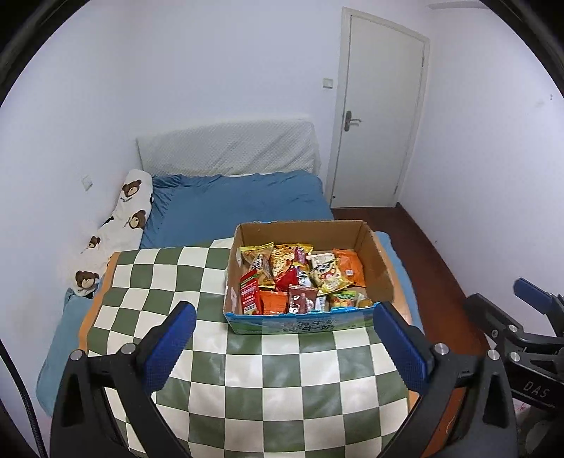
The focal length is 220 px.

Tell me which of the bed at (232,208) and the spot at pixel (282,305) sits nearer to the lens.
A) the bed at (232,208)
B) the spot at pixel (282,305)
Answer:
B
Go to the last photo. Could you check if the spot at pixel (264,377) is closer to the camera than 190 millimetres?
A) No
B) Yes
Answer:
A
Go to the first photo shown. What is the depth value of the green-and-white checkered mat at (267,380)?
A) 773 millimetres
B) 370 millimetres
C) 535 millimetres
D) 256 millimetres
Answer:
B
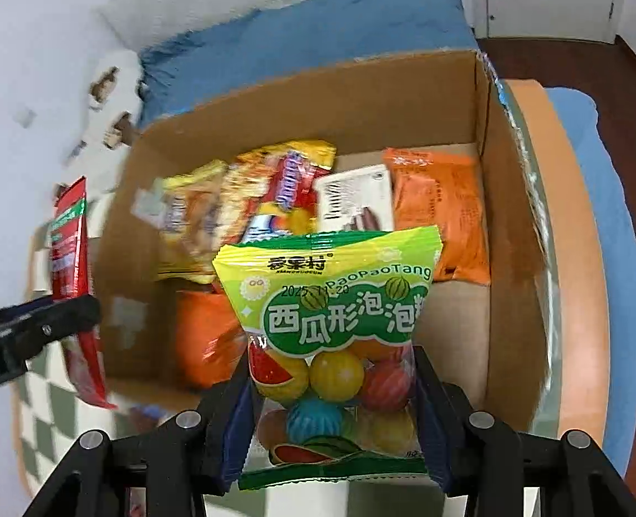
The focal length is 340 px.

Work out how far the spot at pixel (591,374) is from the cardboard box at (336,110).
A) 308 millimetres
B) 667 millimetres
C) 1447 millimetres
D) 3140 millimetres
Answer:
A
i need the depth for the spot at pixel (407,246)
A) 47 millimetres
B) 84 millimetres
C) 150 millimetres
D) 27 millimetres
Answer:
B
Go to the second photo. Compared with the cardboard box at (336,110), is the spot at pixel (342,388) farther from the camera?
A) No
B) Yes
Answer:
A
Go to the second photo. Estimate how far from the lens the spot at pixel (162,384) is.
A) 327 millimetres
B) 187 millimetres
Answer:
A
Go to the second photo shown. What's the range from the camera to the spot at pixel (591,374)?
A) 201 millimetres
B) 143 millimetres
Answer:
A
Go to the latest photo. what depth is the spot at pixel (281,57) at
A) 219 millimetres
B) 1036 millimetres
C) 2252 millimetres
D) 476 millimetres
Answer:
B
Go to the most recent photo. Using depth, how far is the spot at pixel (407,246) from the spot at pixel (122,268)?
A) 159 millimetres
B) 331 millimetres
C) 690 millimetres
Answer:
B
